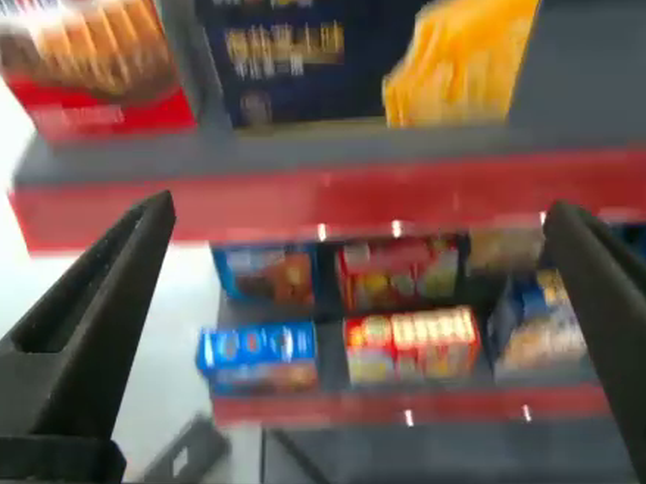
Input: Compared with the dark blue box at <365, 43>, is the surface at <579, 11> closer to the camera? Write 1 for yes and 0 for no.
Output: 0
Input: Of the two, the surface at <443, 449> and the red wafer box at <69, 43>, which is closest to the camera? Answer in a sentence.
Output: The red wafer box at <69, 43> sits closer.
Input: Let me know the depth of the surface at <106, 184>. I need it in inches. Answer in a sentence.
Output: Its depth is about 10.4 inches.
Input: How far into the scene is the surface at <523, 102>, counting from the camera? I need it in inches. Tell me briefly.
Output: 10.6 inches from the camera.
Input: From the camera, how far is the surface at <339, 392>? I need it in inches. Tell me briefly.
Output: Roughly 22.3 inches from the viewpoint.
